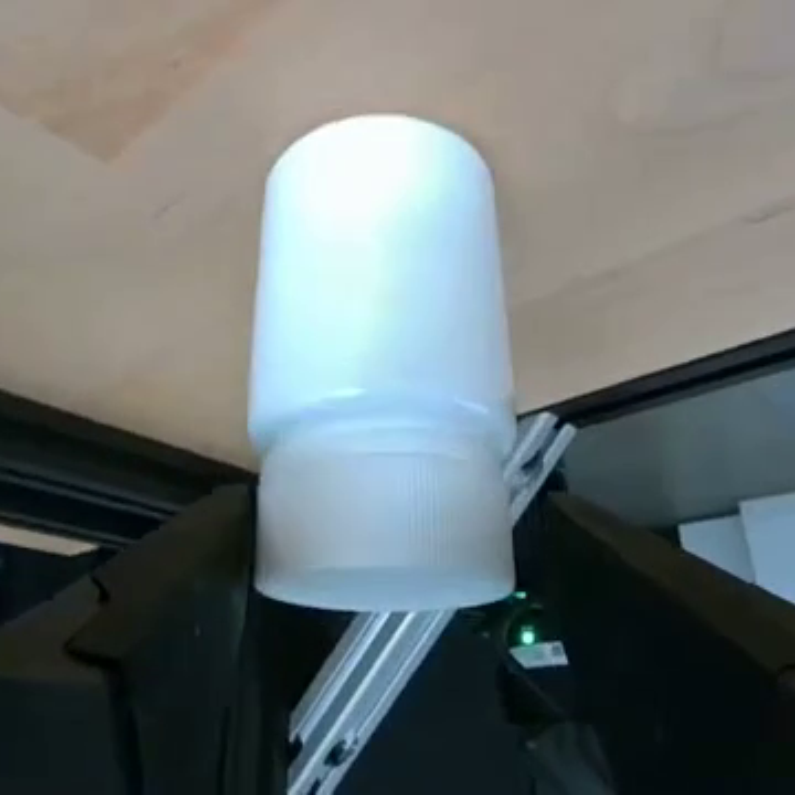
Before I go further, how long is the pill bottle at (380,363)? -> 7.8 centimetres.
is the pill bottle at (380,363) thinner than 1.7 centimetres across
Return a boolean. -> False
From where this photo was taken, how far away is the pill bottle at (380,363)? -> 9.7 centimetres.
